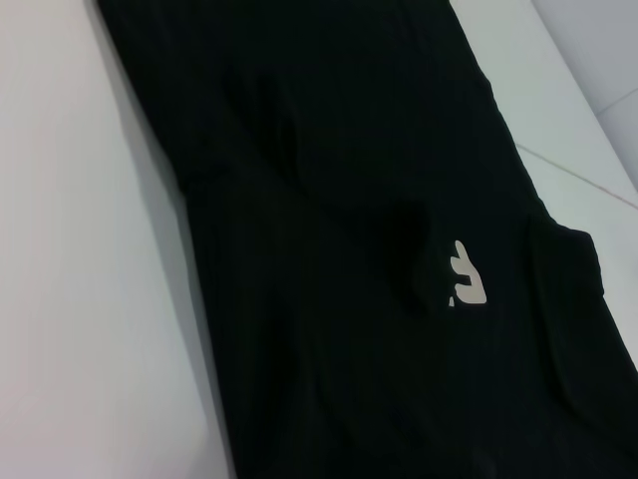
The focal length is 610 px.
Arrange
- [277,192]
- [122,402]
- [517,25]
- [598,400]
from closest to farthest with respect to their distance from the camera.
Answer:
[122,402]
[277,192]
[598,400]
[517,25]

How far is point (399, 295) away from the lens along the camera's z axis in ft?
1.12

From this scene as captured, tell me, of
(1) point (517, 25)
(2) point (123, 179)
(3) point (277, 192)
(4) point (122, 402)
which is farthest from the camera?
(1) point (517, 25)

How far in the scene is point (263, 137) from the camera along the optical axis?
0.31 m

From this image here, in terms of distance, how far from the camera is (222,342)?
0.792 ft

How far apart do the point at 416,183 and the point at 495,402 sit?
155 mm

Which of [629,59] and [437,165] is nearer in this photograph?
[437,165]

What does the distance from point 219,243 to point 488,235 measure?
276 millimetres

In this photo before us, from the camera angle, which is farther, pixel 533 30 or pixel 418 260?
pixel 533 30

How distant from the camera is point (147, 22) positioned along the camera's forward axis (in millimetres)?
300

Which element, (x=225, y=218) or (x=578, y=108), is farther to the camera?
(x=578, y=108)

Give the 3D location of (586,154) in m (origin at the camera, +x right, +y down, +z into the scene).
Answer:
(0.362, -0.117, 0.808)

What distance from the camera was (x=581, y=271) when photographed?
509 millimetres

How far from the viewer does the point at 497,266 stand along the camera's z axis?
454 millimetres

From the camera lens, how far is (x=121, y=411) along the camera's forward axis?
0.20m

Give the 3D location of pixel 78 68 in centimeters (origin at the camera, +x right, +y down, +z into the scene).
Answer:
(-10.0, -7.5, 26.2)

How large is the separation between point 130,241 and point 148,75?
9.0 cm

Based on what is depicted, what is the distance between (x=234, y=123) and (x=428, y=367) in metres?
0.16

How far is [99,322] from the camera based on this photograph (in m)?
0.21

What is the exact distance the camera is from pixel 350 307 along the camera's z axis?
305 millimetres

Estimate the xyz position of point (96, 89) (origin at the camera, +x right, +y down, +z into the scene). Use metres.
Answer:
(-0.093, -0.066, 0.263)

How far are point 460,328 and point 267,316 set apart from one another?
159mm
